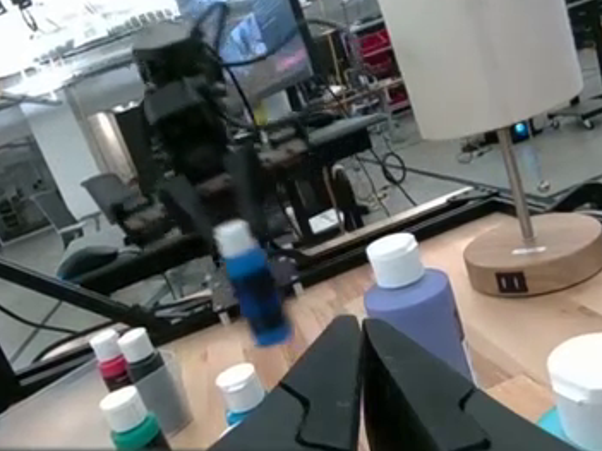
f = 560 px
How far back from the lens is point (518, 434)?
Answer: 2.4 inches
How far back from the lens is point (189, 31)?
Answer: 20.3 inches
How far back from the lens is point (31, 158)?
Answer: 178.3 inches
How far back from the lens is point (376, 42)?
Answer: 176.0 inches
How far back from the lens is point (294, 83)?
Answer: 41.5 inches
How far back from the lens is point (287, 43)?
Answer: 40.4 inches
